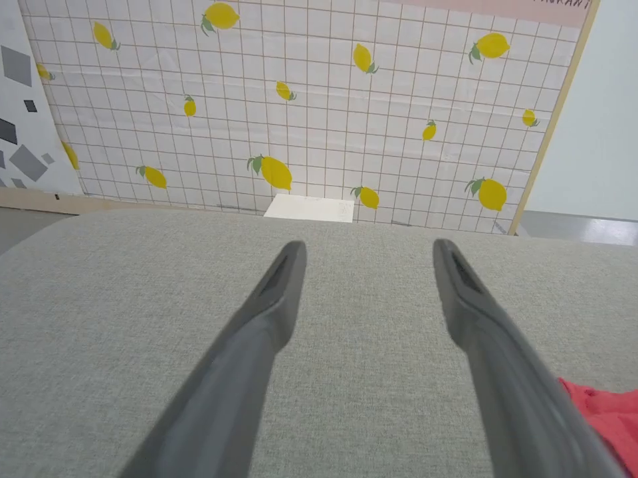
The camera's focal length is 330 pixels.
[request] Estimate depth: the spot at pixel <171, 206>.
Options: 150.9 cm | 101.5 cm | 45.8 cm | 68.2 cm
[reply] 101.5 cm
[request] Between the spot at pixel <354, 31> and the spot at pixel <134, 88>, which is further from where the shot was taken?
Options: the spot at pixel <134, 88> | the spot at pixel <354, 31>
[reply] the spot at pixel <134, 88>
[request] Given the spot at pixel <413, 238> and the spot at pixel <263, 63>, return the one closer to the camera.
Options: the spot at pixel <413, 238> | the spot at pixel <263, 63>
[reply] the spot at pixel <413, 238>
